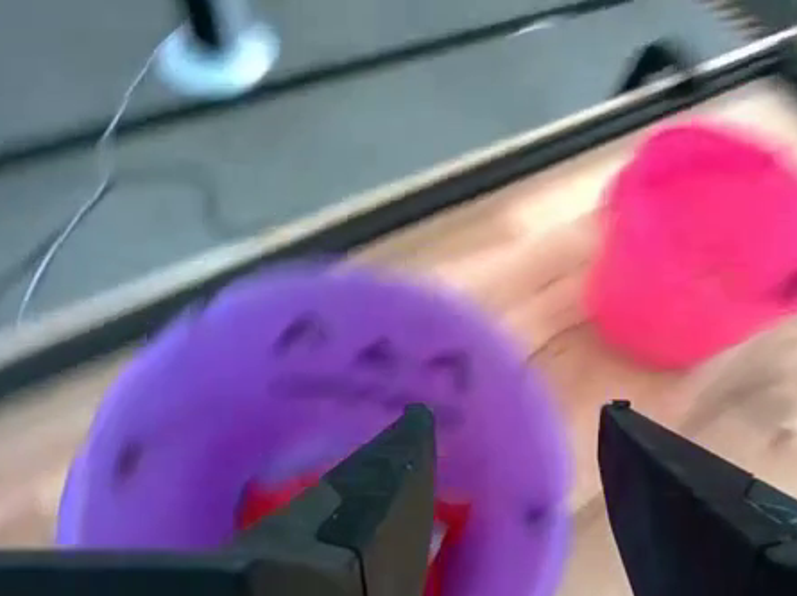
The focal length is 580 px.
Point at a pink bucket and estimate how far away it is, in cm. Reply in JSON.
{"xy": [722, 253], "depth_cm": 43.4}
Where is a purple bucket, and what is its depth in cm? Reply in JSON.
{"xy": [276, 376], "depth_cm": 28.7}
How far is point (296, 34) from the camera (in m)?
1.799
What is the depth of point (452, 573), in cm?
29.2
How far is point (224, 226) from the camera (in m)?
1.397
